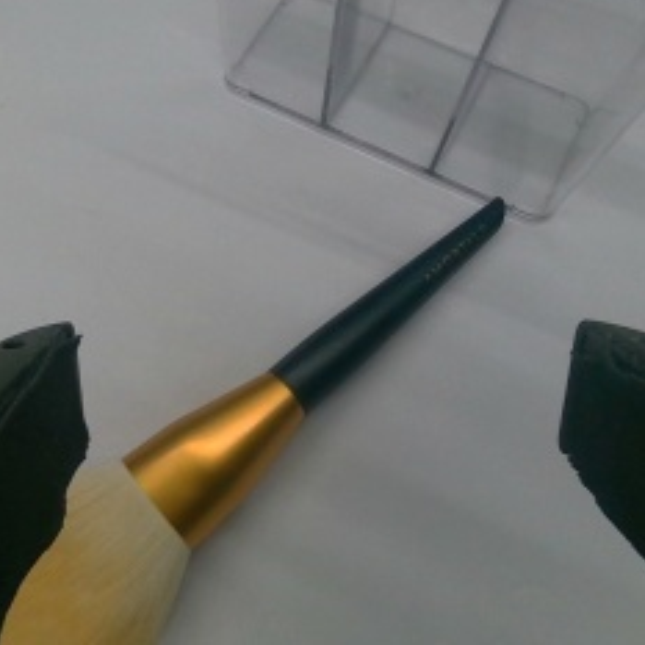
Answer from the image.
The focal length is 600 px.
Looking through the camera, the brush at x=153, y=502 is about 14.9 cm away.
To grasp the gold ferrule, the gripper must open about 2.4 cm.
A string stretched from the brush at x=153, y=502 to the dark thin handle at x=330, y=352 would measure 6.3 cm.
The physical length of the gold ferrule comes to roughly 4.5 cm.
